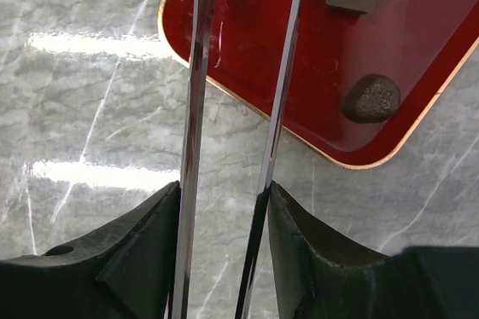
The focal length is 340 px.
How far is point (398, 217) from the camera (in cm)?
22.8
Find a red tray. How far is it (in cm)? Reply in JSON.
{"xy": [425, 26], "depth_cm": 20.7}
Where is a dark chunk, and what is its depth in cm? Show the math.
Location: (371, 101)
Opposite edges: (353, 120), (392, 81)
Span in pixels = √((392 − 353)² + (120 − 81)²) = 55 px
Actual span ≈ 3.2 cm
Distance = focal length × actual span ÷ span in pixels = 340 × 3.2 ÷ 55 = 19.8 cm
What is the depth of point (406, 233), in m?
0.230
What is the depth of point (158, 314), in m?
0.106
